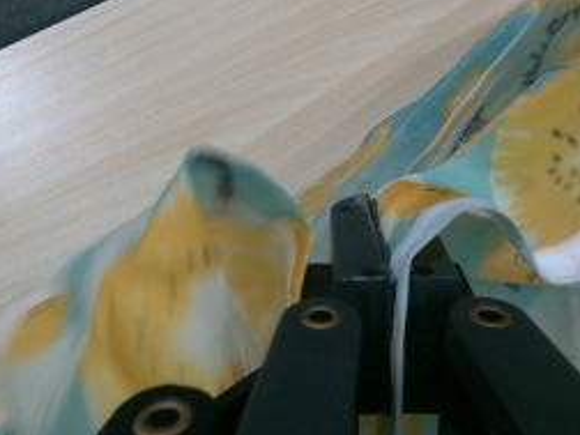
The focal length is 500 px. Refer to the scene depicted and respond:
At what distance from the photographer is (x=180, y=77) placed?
24.1 cm

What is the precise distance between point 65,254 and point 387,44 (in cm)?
18.0

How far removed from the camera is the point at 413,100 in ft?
0.771

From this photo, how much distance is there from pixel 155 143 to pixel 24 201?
0.056 metres

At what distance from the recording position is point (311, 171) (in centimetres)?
21.5

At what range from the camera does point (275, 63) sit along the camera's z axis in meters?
0.246

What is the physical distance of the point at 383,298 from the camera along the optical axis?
80mm

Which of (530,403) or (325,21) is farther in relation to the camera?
(325,21)

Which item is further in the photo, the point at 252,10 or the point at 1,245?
the point at 252,10

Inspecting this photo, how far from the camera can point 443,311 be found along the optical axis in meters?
0.078

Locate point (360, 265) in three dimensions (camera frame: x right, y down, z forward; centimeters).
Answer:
(1.2, 0.8, 8.2)

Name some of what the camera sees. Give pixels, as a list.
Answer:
- white cord (403, 304)

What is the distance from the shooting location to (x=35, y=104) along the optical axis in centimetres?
23.3

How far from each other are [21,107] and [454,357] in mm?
228

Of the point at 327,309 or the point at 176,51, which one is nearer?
the point at 327,309

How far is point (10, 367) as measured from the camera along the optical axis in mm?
176

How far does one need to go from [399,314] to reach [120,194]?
15.9 cm

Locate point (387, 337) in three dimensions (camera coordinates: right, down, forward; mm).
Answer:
(16, 19, 80)
